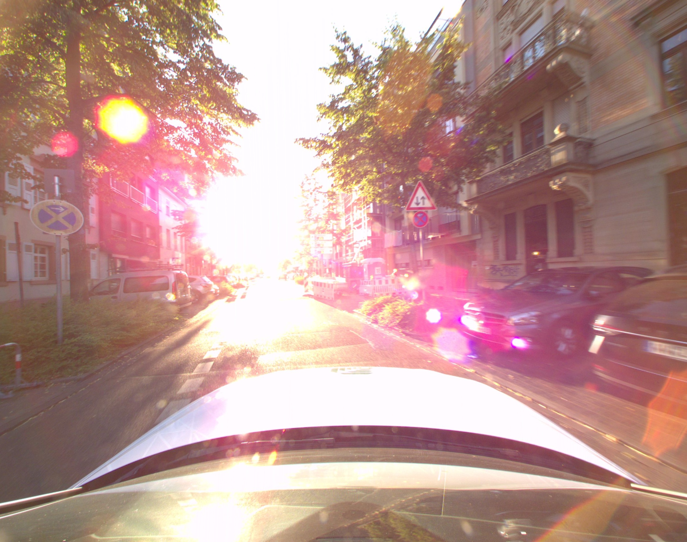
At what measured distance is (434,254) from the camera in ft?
54.2

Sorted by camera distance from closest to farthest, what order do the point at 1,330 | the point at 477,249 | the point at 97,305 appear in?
the point at 1,330 < the point at 97,305 < the point at 477,249

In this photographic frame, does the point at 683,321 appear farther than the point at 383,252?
No

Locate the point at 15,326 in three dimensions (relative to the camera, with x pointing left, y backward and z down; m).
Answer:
(6.47, -5.00, 1.10)

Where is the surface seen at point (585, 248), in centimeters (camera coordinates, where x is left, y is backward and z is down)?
(-803, -871, -69)

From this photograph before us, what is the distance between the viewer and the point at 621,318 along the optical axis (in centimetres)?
254

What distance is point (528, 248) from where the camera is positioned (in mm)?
11005

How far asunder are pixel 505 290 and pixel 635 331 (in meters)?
3.17

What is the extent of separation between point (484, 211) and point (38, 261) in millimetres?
20526

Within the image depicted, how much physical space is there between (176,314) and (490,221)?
13.3m

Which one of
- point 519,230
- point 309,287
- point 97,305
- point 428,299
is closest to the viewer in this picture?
point 97,305

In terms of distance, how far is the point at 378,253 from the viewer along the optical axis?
24.9 meters

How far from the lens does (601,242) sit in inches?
325

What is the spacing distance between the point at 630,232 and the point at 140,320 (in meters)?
13.5

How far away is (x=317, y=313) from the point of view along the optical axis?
383 inches

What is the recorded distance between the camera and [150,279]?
9.32 meters

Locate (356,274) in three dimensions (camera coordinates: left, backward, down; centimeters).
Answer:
(-55, -1836, 32)

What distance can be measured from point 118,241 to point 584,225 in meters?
13.5

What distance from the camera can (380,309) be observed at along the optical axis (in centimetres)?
811

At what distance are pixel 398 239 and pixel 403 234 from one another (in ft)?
3.28

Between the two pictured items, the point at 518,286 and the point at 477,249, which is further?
the point at 477,249

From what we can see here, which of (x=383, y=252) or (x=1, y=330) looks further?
(x=383, y=252)

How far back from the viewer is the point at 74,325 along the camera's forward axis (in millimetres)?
4767
